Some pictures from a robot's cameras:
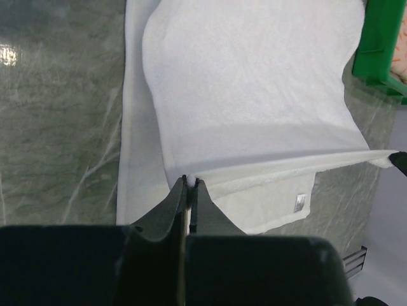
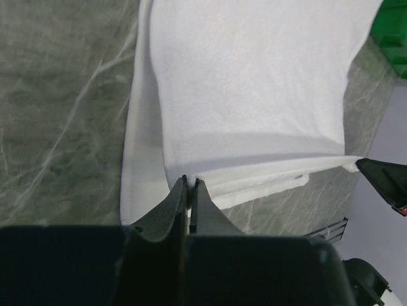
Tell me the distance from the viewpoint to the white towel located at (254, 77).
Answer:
It's roughly 26.2cm from the lens.
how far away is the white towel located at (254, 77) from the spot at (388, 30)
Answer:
approx 33.0cm
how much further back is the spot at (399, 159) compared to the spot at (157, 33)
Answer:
About 48.8cm.
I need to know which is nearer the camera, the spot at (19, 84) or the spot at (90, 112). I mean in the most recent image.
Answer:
I'd say the spot at (19, 84).
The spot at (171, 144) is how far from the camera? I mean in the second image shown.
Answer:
It's about 21.0cm away.
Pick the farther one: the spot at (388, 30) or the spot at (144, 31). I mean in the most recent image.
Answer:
The spot at (388, 30) sits farther back.
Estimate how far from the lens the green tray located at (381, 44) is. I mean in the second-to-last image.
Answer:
It's about 41.6cm away.
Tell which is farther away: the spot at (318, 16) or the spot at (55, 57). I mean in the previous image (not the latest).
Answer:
The farther one is the spot at (318, 16).
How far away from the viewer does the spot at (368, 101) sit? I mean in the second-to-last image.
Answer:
53.6cm or so.
